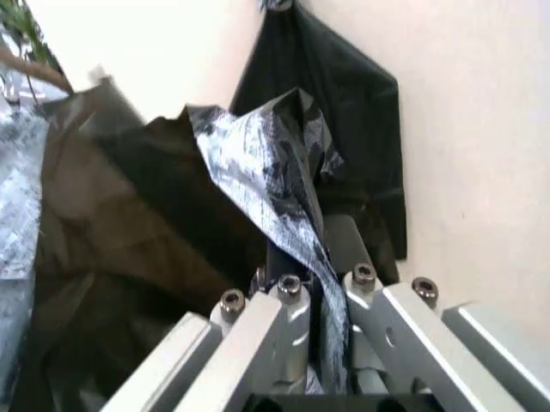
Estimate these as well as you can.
**Please determine whether the spot at [330, 40] is closer to the camera than the spot at [479, 275]. Write 1 for yes and 0 for no.**
1

**Please determine whether the spot at [527, 304] is closer to the camera than the spot at [498, 104]. Write 1 for yes and 0 for no.**
0

**Please determine whether the spot at [480, 28] is closer to the camera than the spot at [206, 94]. Write 1 for yes and 0 for no.**
1

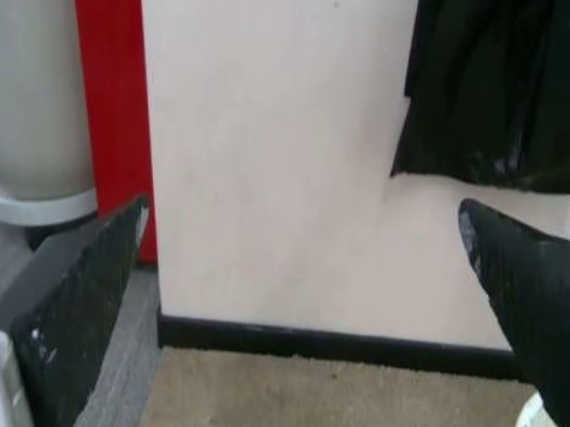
**Please determine whether the spot at [207, 32] is closer to the camera than the spot at [246, 302]. Write 1 for yes and 0 for no.**
1

**Please determine whether the spot at [212, 416] is closer to the camera than the spot at [148, 11]. Write 1 for yes and 0 for no.**
0

**Please determine whether the spot at [299, 195] is closer to the camera than the spot at [541, 76]. Write 1 for yes and 0 for no.**
0

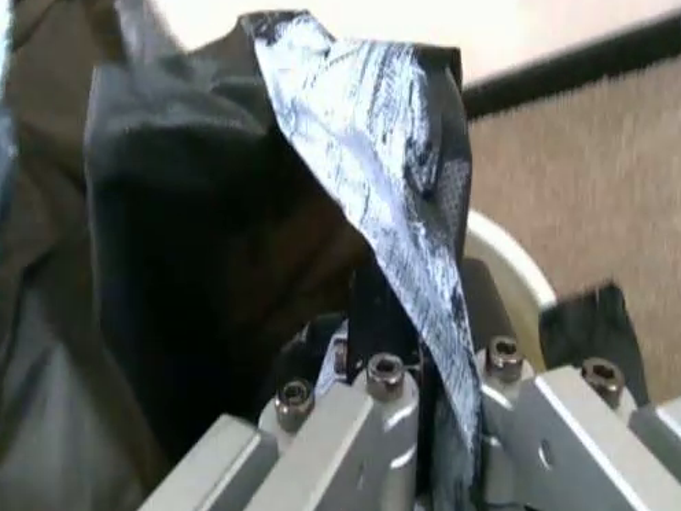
**Please determine whether the spot at [567, 225] is closer to the camera than the spot at [673, 298]. Write 1 for yes and 0 for no.**
0

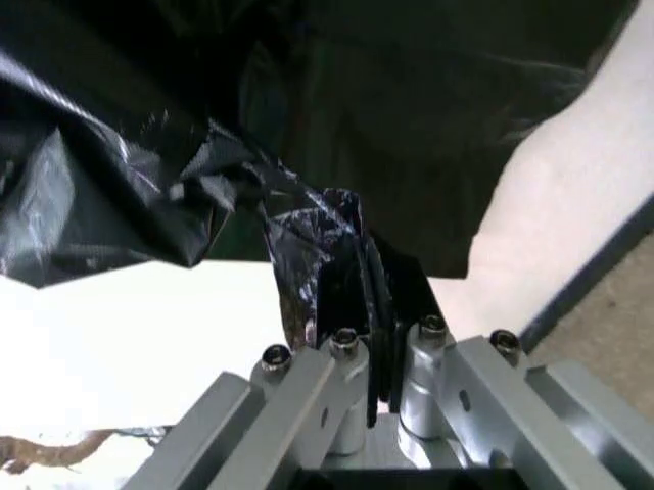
**Please determine whether the spot at [73, 409] is closer to the camera than the spot at [321, 71]. Write 1 for yes and 0 for no.**
0

